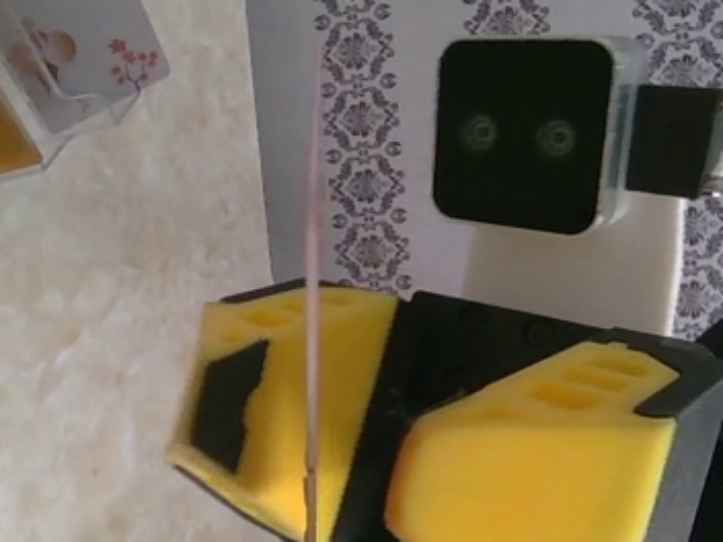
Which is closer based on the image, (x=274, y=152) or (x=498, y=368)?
(x=498, y=368)

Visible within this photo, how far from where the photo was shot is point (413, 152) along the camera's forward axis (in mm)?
729

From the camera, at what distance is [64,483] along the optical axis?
405mm

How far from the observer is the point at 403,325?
178mm

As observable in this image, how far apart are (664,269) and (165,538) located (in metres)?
0.41

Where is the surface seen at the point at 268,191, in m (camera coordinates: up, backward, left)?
(0.069, -0.722, 0.084)

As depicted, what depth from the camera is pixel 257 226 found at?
680 millimetres

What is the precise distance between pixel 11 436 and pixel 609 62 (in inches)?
12.54

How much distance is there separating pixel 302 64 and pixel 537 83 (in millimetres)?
596

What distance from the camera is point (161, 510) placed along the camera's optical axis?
0.49 metres

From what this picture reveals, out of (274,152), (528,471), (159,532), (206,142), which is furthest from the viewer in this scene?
(274,152)

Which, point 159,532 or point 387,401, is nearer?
point 387,401

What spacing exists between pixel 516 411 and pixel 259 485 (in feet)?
0.16

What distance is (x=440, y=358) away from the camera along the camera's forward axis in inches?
7.46

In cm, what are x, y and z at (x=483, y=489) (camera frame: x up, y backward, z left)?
(-2.9, -10.6, -1.6)

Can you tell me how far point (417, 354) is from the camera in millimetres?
189

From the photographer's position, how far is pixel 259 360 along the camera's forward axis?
0.437 ft

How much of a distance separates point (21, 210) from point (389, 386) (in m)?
0.28

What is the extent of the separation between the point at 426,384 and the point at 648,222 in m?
0.06

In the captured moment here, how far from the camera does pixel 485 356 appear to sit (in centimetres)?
18.4

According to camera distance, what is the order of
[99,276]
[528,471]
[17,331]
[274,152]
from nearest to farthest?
[528,471]
[17,331]
[99,276]
[274,152]

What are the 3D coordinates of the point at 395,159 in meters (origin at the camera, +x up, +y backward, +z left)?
(0.098, -0.734, -0.029)

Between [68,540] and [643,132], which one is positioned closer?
[643,132]
